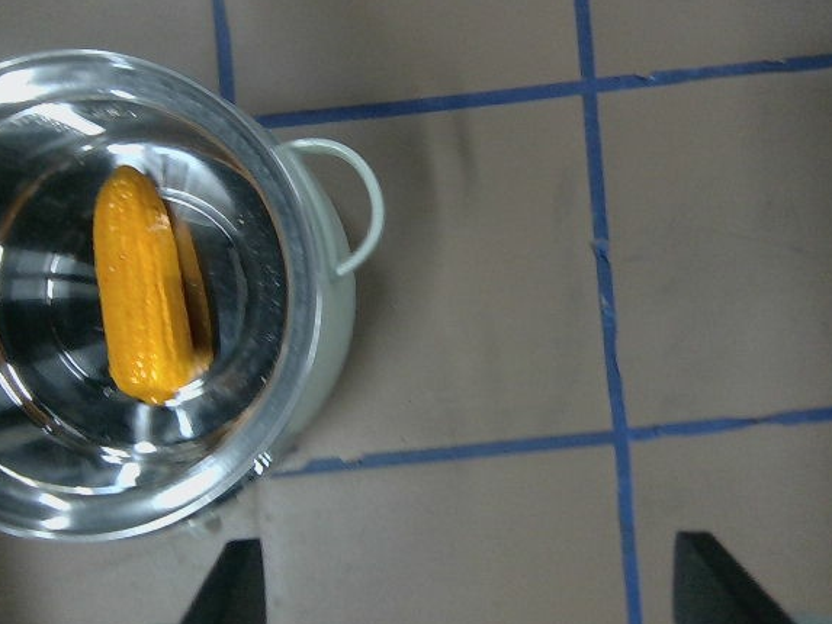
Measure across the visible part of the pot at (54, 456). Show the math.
Actual size ≈ 22.4 cm
Edge pixels: (164, 68), (164, 526)
Size in pixels = 526 - 68 = 458 px
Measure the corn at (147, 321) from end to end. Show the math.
Actual size ≈ 12.6 cm
Edge pixels: (106, 182), (170, 397)
Size in pixels = sqrt((170 - 106)^2 + (397 - 182)^2) = 224 px
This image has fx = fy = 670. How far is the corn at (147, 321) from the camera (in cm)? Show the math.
Distance = focal length * actual size / size in pixels = 670 * 12.6 / 224 = 37.7 cm
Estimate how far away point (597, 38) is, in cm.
44.6
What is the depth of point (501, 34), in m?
0.447
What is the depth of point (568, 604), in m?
0.457
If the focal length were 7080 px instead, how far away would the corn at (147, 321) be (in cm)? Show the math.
Distance = focal length * actual size / size in pixels = 7080 * 12.6 / 224 = 398.2 cm
